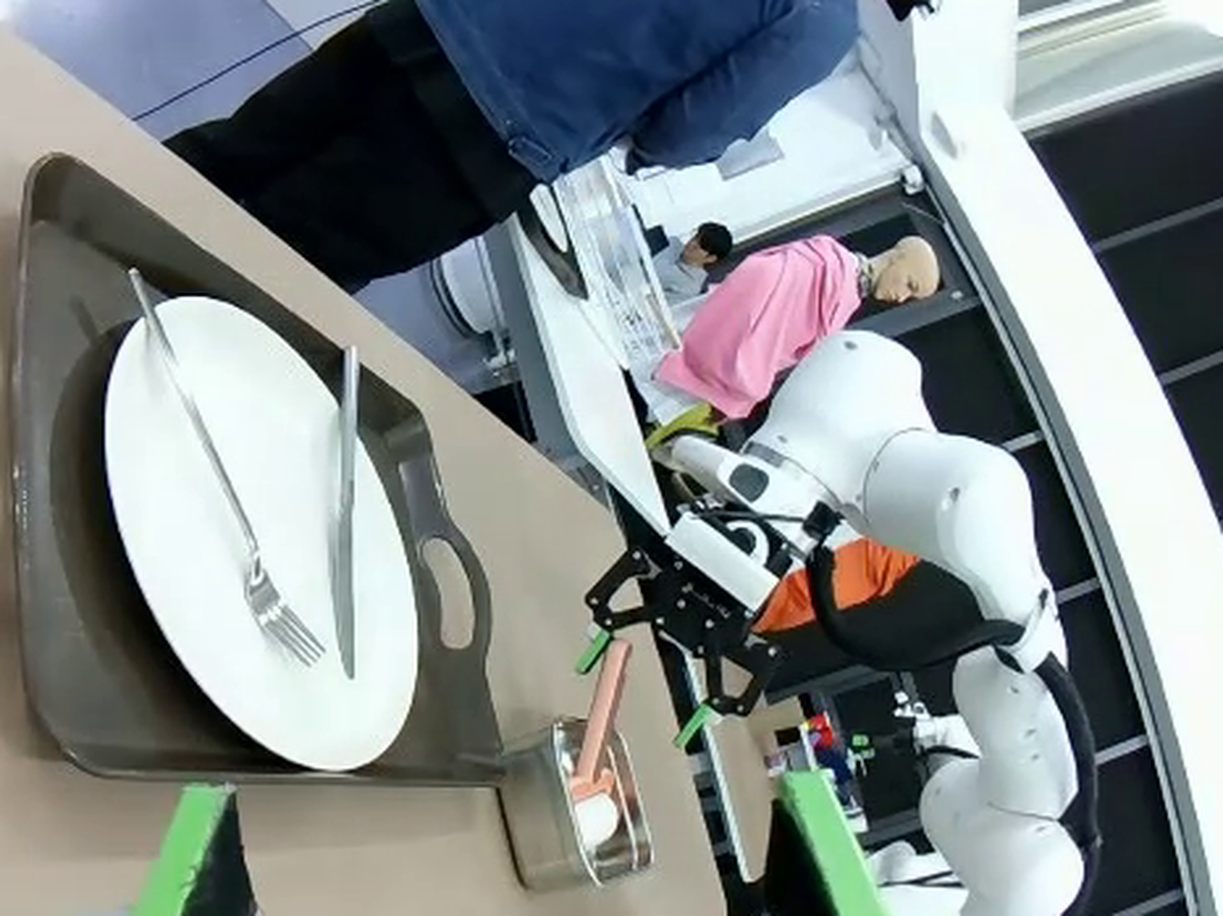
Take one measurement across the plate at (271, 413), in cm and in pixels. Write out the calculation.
Real size ≈ 24.7 cm
Edges: (159, 308), (362, 763)
Size in pixels = √((362 - 159)² + (763 - 308)²) = 498 px
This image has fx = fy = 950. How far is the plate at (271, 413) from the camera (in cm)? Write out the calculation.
Depth = focal length · real size / size in pixels = 950 · 24.7 / 498 = 47.1 cm
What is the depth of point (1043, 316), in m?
3.811
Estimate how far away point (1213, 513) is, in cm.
336.5
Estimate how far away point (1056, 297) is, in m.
3.789
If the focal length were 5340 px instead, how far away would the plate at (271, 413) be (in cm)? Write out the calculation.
Depth = focal length · real size / size in pixels = 5340 · 24.7 / 498 = 264.9 cm
